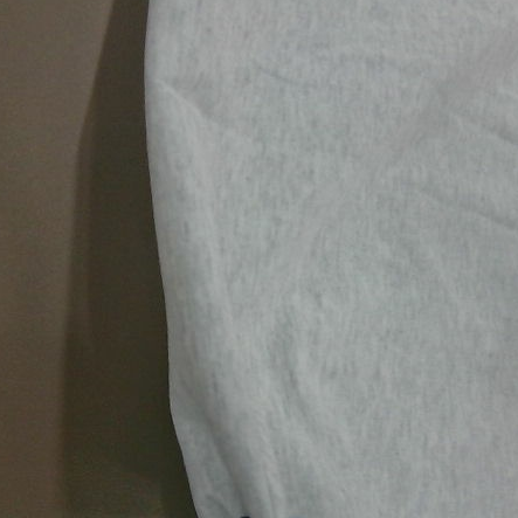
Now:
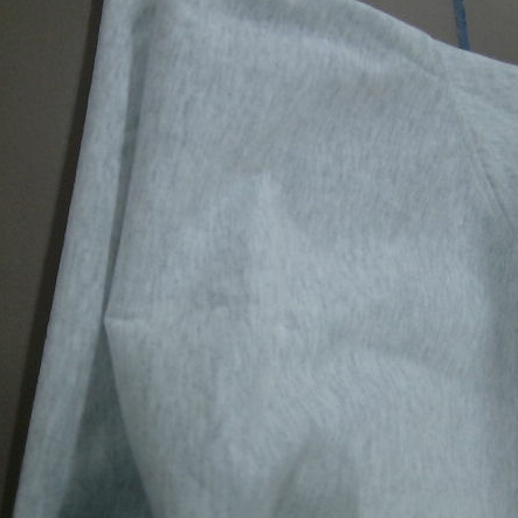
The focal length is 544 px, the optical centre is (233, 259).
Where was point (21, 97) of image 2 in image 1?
out of view
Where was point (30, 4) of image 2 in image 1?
out of view
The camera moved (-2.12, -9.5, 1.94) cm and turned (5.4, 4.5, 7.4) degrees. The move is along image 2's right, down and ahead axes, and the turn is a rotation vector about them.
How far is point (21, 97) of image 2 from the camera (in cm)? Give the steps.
In image 1: out of view, so can't triangulate
Estimated depth: about 16.7 cm
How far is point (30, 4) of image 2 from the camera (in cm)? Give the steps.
In image 1: out of view, so can't triangulate
Estimated depth: about 17.5 cm
